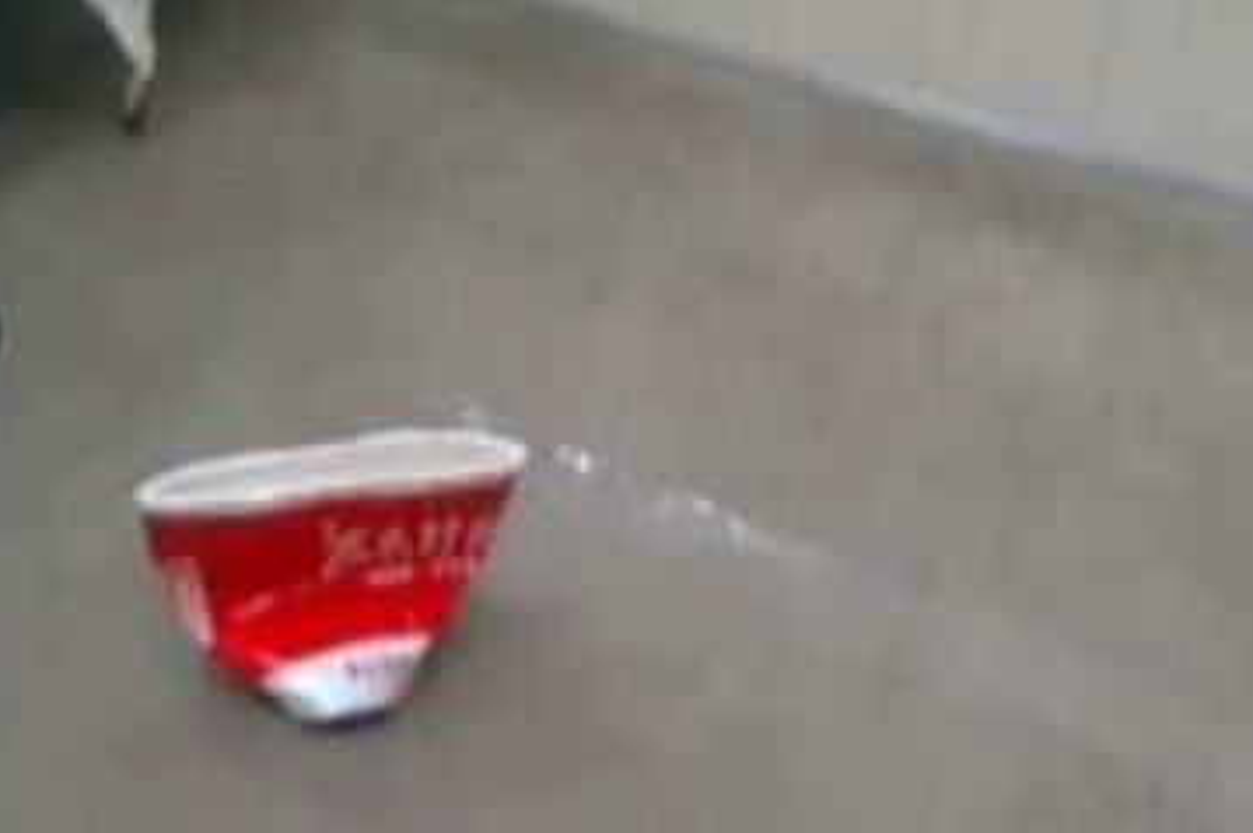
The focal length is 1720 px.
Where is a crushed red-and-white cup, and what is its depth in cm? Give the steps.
Position in the image: (320, 561)
Edges: (177, 605), (485, 559)
Apparent span = √((485 - 177)² + (605 - 559)²) = 311 px
Real span ≈ 13.2 cm
Depth = focal length · real span / apparent span = 1720 · 13.2 / 311 = 73.0 cm
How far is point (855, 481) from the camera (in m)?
0.880
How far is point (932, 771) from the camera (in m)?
0.729
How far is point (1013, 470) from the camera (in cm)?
89.4
